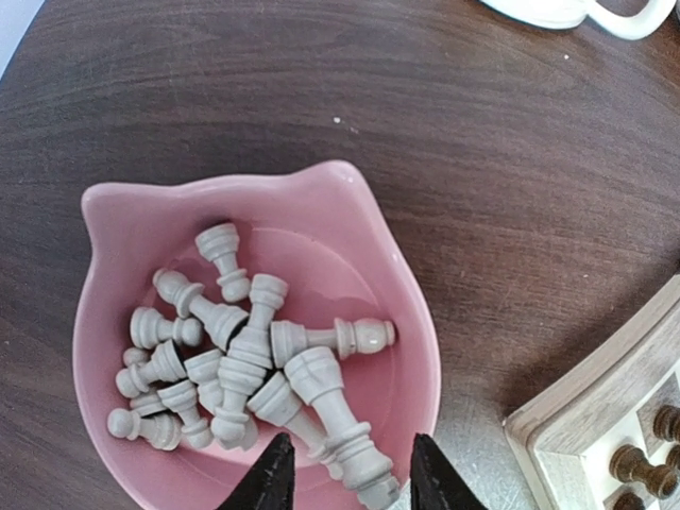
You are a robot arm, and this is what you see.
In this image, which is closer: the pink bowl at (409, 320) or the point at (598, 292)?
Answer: the pink bowl at (409, 320)
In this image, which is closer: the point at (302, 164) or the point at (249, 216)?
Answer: the point at (249, 216)
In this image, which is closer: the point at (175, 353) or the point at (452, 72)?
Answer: the point at (175, 353)
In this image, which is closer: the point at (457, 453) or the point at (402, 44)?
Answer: the point at (457, 453)
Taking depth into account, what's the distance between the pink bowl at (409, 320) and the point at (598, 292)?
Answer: approx. 10.6 centimeters
